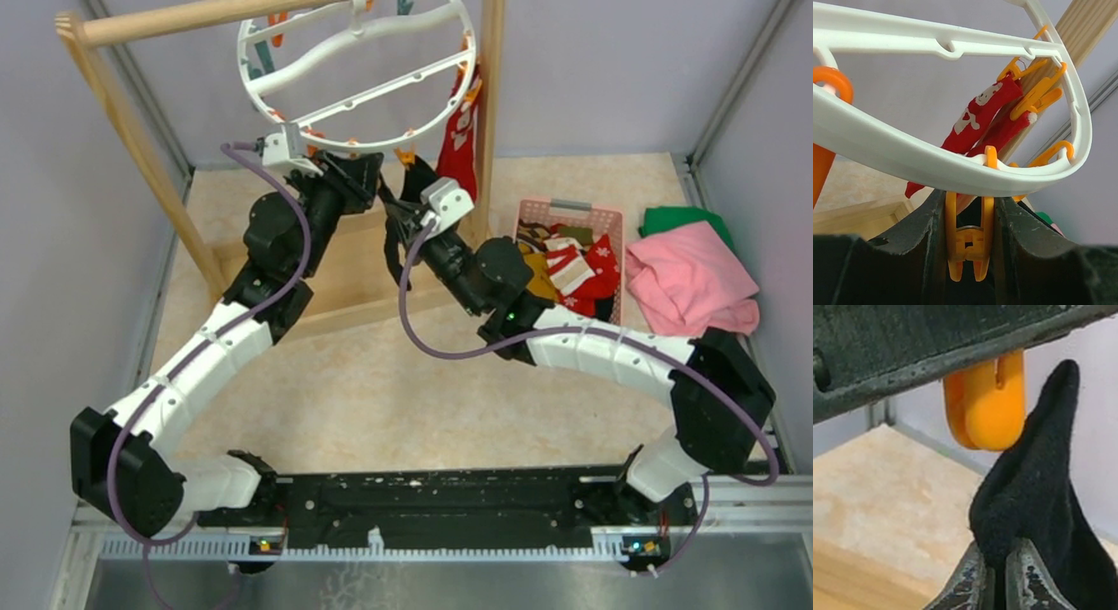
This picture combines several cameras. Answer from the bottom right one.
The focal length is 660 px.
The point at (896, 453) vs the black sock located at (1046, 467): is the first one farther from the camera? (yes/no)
Yes.
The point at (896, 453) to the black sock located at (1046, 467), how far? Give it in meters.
0.655 m.
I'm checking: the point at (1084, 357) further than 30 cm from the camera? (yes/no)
Yes.
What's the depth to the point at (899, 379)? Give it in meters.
0.114 m.
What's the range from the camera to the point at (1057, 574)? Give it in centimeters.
16.5 cm.
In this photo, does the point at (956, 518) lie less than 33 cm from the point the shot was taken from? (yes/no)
No.
